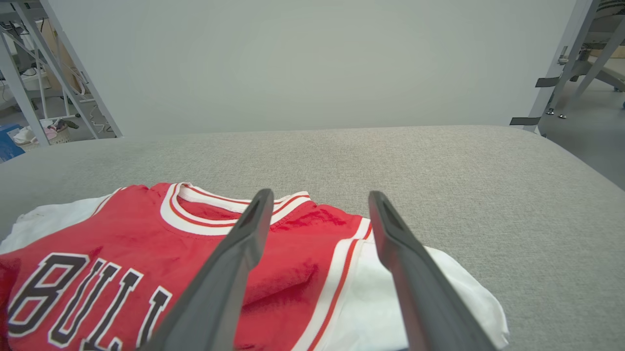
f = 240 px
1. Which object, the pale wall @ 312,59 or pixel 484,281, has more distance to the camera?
the pale wall @ 312,59
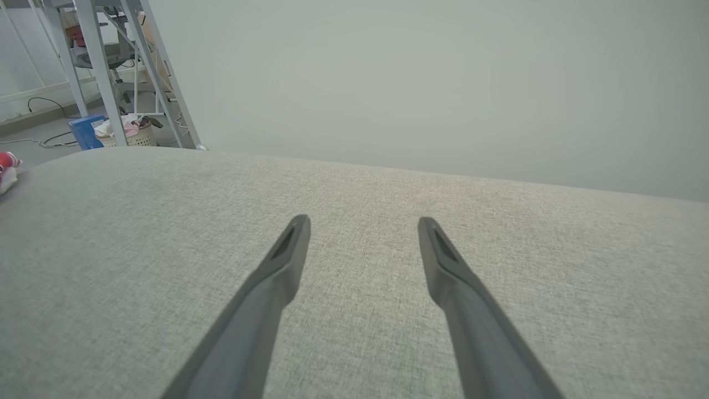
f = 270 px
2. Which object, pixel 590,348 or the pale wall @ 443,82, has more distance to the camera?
the pale wall @ 443,82
